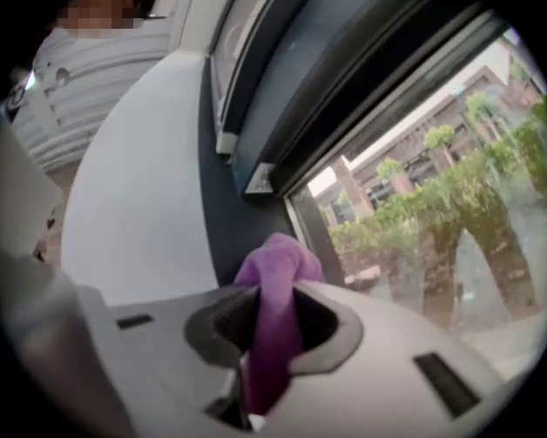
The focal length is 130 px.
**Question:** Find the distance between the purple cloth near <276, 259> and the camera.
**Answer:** 4.5 inches

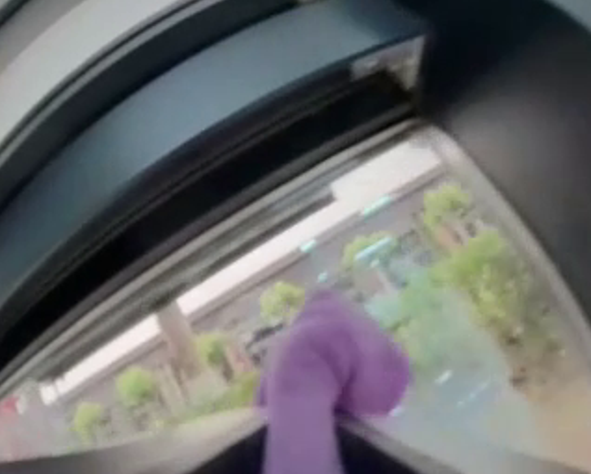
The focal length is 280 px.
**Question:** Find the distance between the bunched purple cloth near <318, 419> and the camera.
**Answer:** 3.3 inches

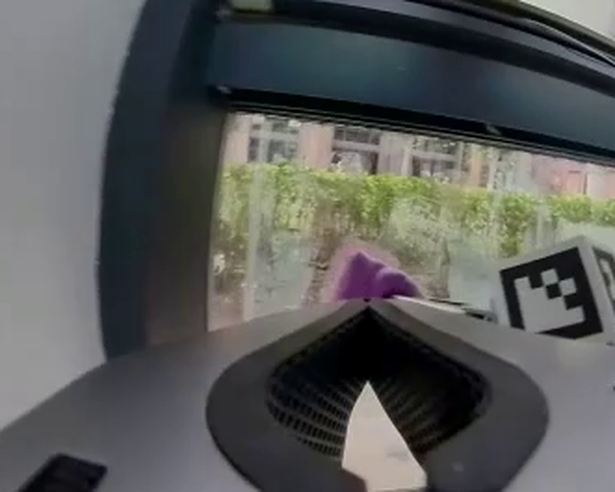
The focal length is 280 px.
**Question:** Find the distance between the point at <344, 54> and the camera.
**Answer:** 7.0 inches

